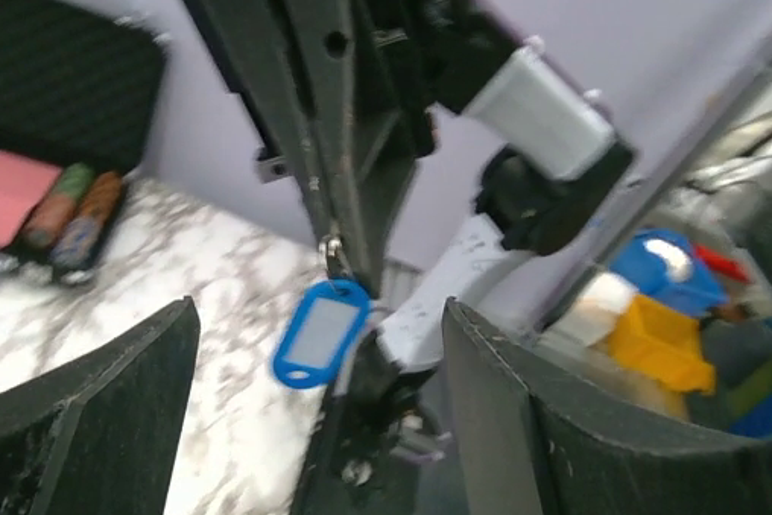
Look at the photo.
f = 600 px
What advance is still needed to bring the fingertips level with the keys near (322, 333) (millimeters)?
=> ~17 millimeters.
